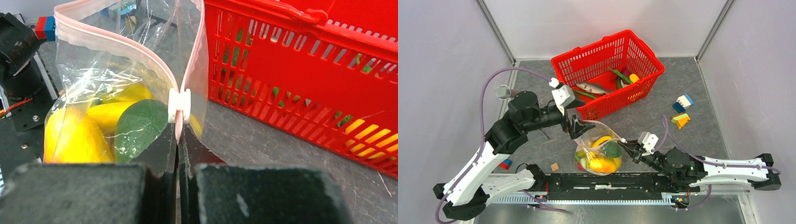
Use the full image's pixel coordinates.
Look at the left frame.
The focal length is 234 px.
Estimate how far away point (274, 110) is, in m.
0.397
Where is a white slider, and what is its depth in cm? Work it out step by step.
Position in the image: (179, 104)
Endpoints: (167, 105), (190, 106)
Size in the image = sqrt((190 - 167)^2 + (106 - 105)^2) = 23 px
Actual size ≈ 1.2 cm
Depth = focal length * actual size / size in the image = 234 * 1.2 / 23 = 12.2 cm
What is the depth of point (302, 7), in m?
0.512
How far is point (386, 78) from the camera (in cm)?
26.6
